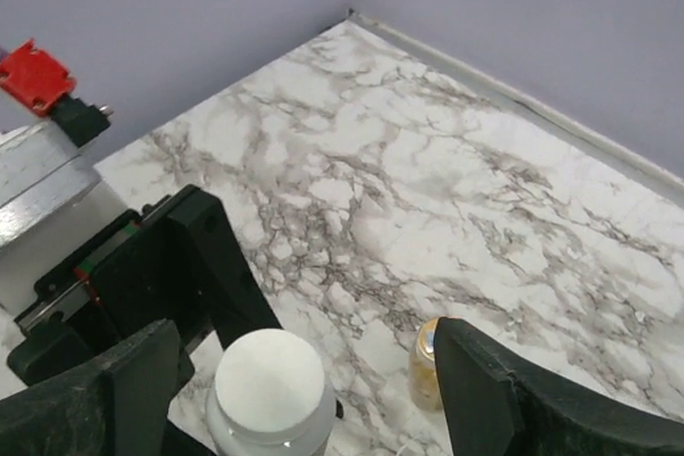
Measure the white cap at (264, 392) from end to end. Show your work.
Actual size ≈ 3.8 cm
Edge pixels: (244, 433), (293, 334)
Size in pixels = √((293 - 244)² + (433 - 334)²) = 110 px
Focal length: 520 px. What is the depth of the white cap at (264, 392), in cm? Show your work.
Distance = focal length · actual size / size in pixels = 520 · 3.8 / 110 = 18.0 cm
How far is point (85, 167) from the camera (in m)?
0.158
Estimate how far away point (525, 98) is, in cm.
66.7
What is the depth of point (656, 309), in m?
0.482
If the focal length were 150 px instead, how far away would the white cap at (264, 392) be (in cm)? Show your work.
Distance = focal length · actual size / size in pixels = 150 · 3.8 / 110 = 5.2 cm
